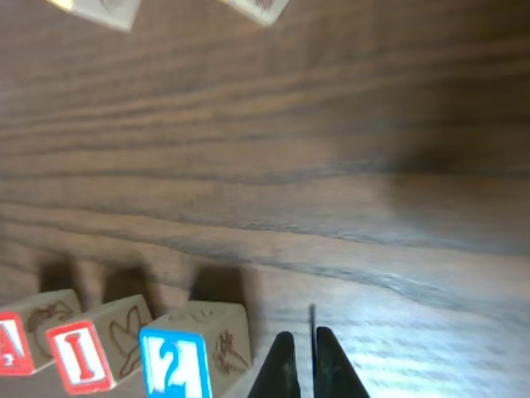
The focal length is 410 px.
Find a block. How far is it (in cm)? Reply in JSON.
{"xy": [193, 342], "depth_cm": 14.1}
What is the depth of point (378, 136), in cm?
13.6
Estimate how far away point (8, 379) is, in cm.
23.9
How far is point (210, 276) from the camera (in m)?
0.171
